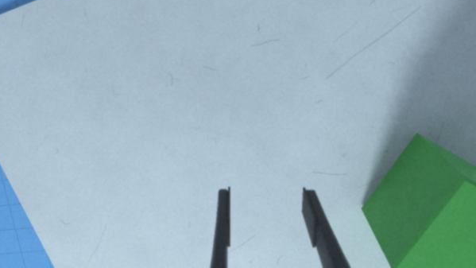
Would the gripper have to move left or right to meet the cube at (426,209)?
right
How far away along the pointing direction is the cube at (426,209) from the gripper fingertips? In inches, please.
Something like 0.5in.
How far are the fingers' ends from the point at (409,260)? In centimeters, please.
The point at (409,260) is 5.9cm away.
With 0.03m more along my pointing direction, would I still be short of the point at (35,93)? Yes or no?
yes
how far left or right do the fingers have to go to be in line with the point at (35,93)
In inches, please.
I'd say 3.8in left.
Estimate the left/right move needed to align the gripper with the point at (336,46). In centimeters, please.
I'd say 3.2cm right.
